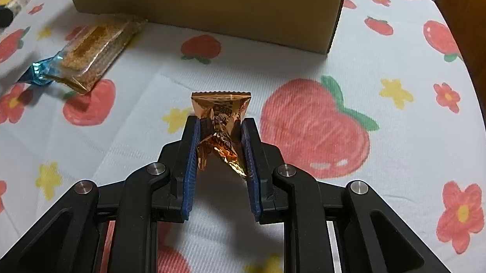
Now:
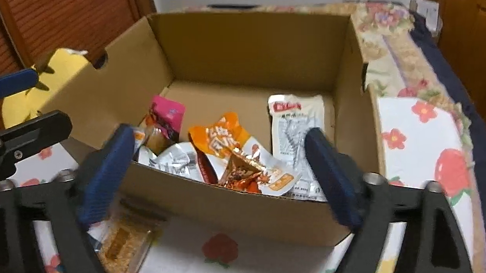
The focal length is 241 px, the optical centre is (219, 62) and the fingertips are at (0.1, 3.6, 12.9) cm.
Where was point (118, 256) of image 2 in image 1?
[88, 50]
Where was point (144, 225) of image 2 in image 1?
[122, 20]
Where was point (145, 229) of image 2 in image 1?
[122, 23]
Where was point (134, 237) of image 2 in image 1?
[109, 32]
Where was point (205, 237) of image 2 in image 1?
[186, 38]
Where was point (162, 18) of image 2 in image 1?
out of view
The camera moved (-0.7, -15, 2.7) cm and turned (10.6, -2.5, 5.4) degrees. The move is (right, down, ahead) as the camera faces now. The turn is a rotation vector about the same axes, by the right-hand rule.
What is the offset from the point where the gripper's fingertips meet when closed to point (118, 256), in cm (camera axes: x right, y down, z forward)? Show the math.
In image 1: (88, 50)
Lens distortion: too large to triangulate
Estimated depth ≈ 15.8 cm
Right of the camera ≈ -9.6 cm
Down from the camera ≈ 18.5 cm
From the fingertips = (right, down, depth) - fingertips = (-9.6, 18.5, 15.8) - (0.1, 3.6, 12.9) = (-9.7, 14.9, 2.9) cm
Between the fingers? no
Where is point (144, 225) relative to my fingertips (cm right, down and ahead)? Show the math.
In image 1: (122, 20)
Lens distortion: too large to triangulate
Estimated depth ≈ 18.8 cm
Right of the camera ≈ -7.4 cm
Down from the camera ≈ 16.1 cm
From the fingertips = (right, down, depth) - fingertips = (-7.4, 16.1, 18.8) - (0.1, 3.6, 12.9) = (-7.5, 12.5, 5.9) cm
Between the fingers? no
